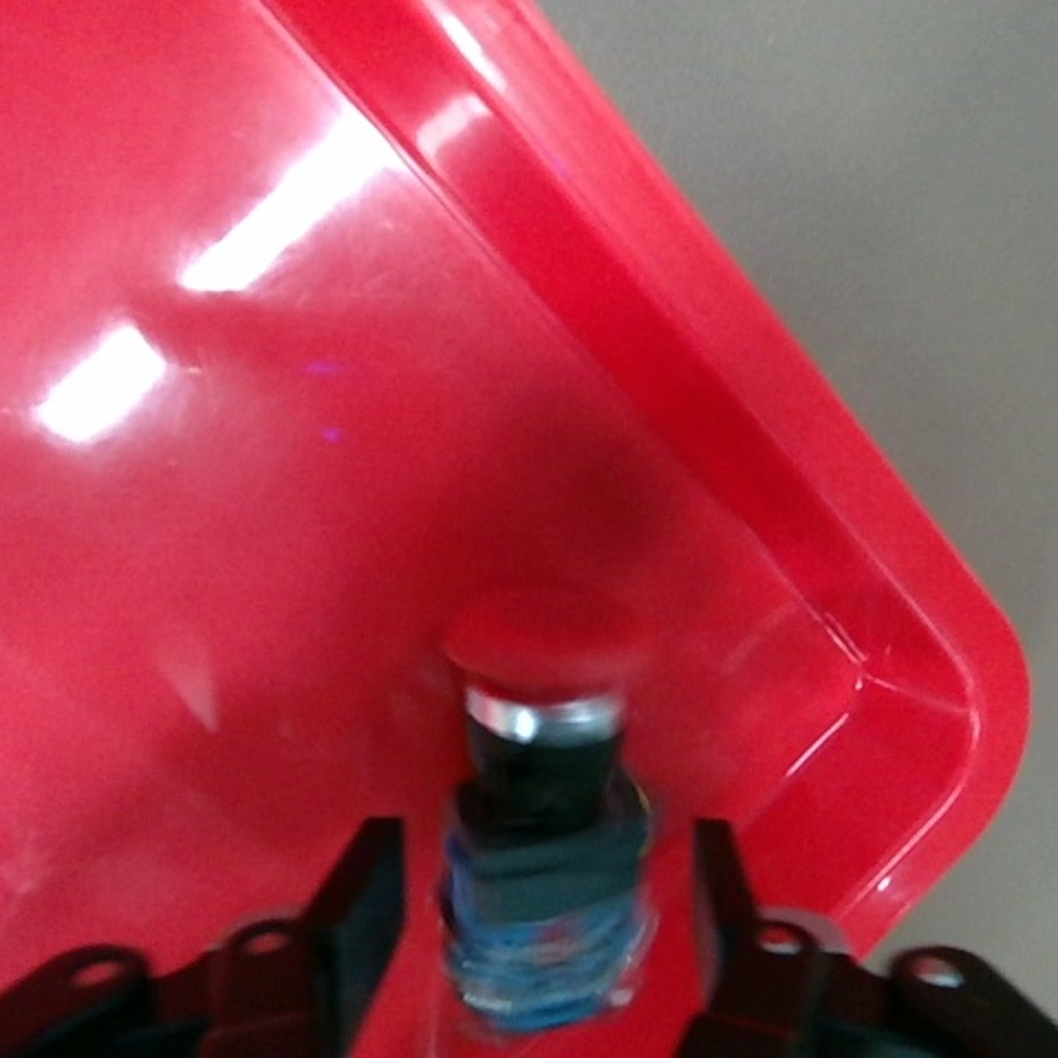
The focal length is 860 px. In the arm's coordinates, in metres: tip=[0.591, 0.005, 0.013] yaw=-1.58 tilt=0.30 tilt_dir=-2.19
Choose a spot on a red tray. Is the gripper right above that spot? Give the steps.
Red tray: at (311, 325)
Where the gripper would land: (546, 861)
Offset right in the picture ≈ -0.034 m
Offset up in the picture ≈ 0.102 m
Picture right, in the arm's axes = (cos(yaw), sin(yaw)) = (cos(-1.58), sin(-1.58)) = (-0.009, -1.000)
Picture up, in the arm's axes = (-sin(yaw), cos(yaw)) = (1.000, -0.009)
Move = offset right * picture right + offset up * picture up = -0.034 * (-0.009, -1.000) + 0.102 * (1.000, -0.009) = (0.102, 0.033) m
Target = tip + move = (0.591, 0.005) + (0.102, 0.033) = (0.693, 0.038) m
Length of the move = sqrt(0.102^2 + 0.033^2) = 0.107 m
Lined up (within 0.02 m)? 0.107 >= 0.02, so no
